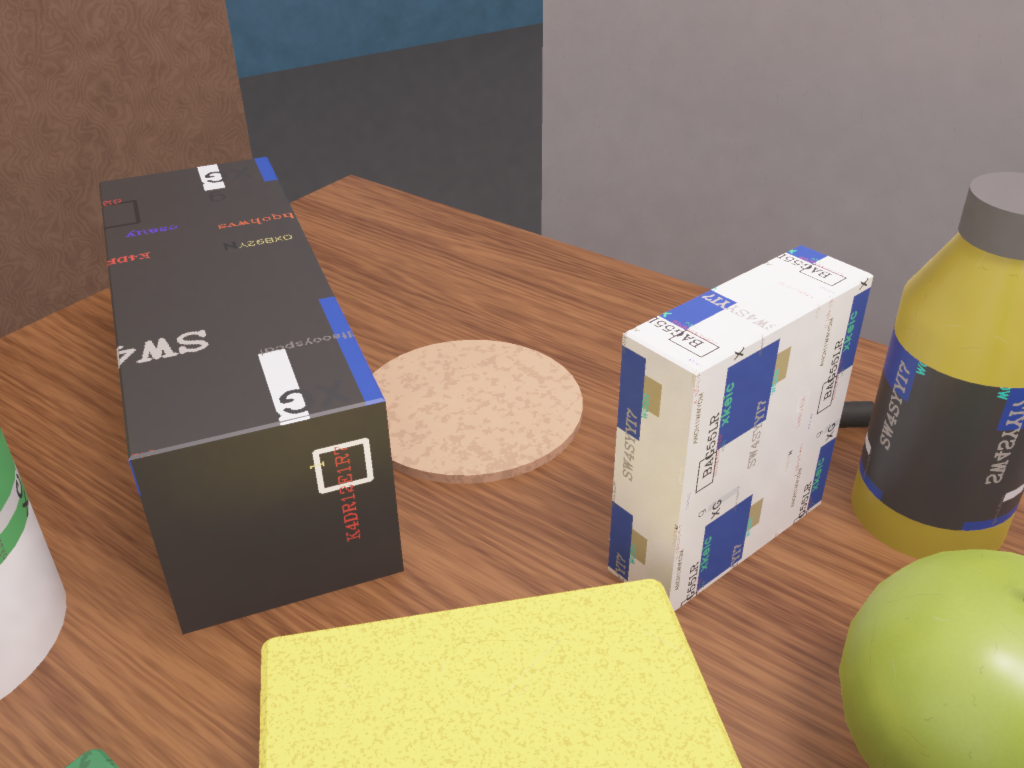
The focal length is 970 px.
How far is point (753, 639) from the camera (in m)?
0.29
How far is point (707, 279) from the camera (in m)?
0.73
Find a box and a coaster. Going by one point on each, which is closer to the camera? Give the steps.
Box: pixel (731, 418), depth ≈ 26.8 cm
Coaster: pixel (477, 410), depth ≈ 38.0 cm
Comparison: 26.8 < 38.0
Closer to the camera: box
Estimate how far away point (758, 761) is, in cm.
25.8
